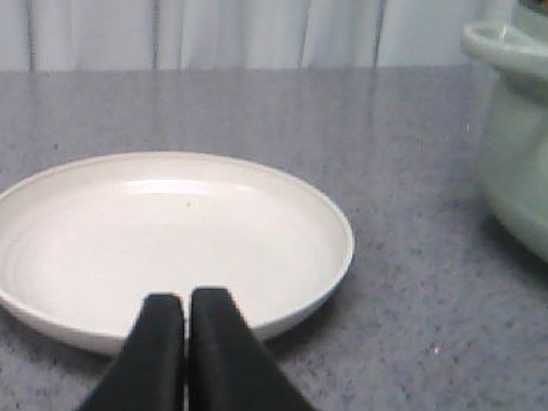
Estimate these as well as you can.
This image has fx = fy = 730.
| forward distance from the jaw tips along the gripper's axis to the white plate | 26.7 centimeters |
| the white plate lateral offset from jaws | Left by 4.7 centimeters |
